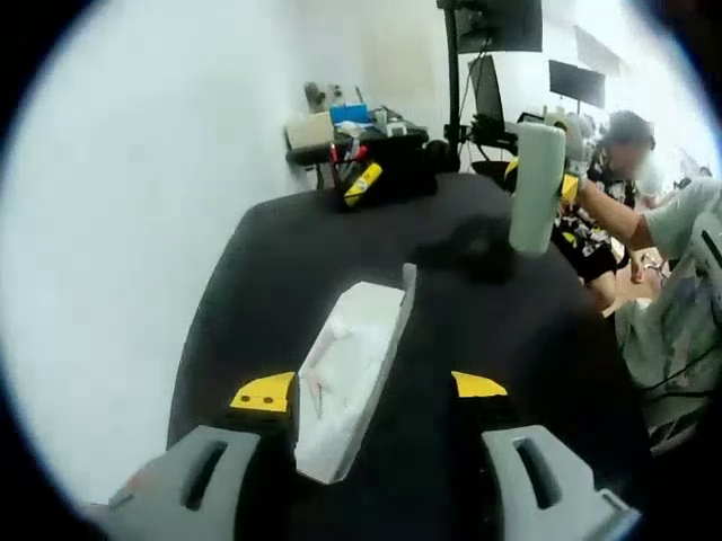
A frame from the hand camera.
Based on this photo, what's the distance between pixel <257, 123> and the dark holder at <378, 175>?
53.7 centimetres
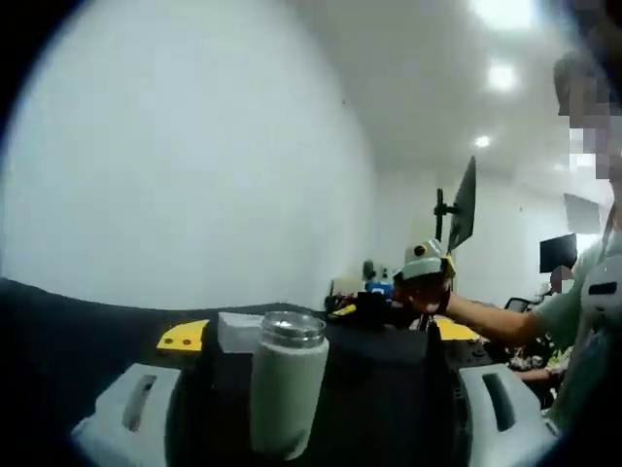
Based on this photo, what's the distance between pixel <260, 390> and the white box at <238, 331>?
25.0 centimetres
